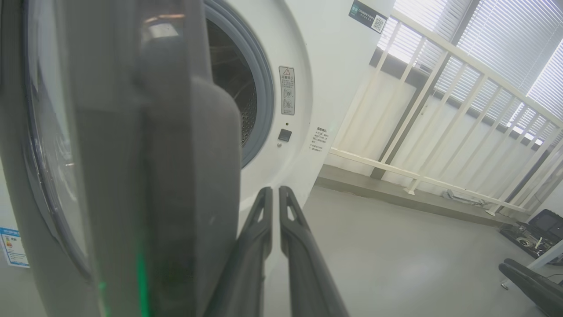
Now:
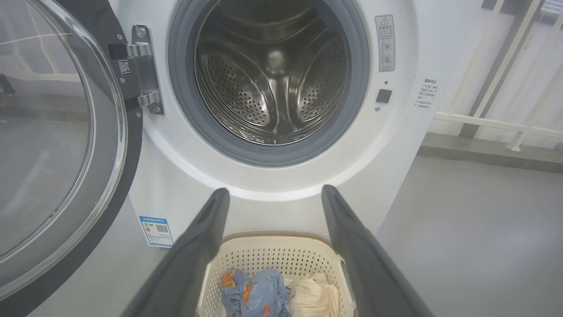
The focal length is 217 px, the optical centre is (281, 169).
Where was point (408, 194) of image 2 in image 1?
[321, 225]
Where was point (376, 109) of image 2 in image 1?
[278, 145]
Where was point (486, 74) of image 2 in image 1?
[392, 129]
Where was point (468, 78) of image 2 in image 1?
[378, 130]
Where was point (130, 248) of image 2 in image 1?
out of view
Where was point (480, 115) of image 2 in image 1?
[385, 162]
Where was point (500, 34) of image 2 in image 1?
[404, 99]
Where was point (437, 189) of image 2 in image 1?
[346, 222]
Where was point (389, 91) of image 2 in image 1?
[290, 132]
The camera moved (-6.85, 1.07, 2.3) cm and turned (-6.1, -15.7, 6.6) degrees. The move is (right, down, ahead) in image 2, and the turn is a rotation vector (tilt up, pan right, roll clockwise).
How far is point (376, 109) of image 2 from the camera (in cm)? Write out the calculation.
In image 1: (278, 145)
Lens distortion: small
With the camera's turn undone = (278, 145) rotated by (6.1, 15.7, -6.6) degrees = (335, 117)
Disparity in x = 335 - 376 = -41 px
Pixels from centre = 335 - 281 = 54 px
Depth = (focal length * move right - pixels from centre * move ahead) / disparity = (217 * (-6.85) - 54 * 2.3) / (-41) = (-1486.45 - 124.2) / (-41) = -1610.65 / (-41) = 39.3 cm
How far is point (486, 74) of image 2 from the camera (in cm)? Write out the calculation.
In image 1: (392, 129)
Lens distortion: too large to triangulate
Estimated depth ~ 119.3 cm
